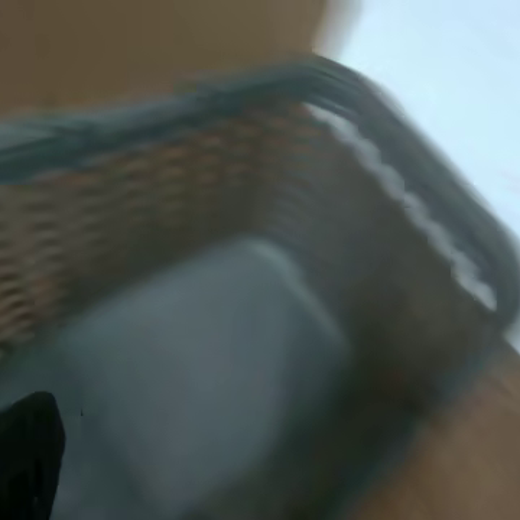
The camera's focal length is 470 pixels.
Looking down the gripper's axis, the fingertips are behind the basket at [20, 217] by 258 millimeters.
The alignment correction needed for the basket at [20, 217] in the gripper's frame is 222 millimeters left and 53 millimeters down.
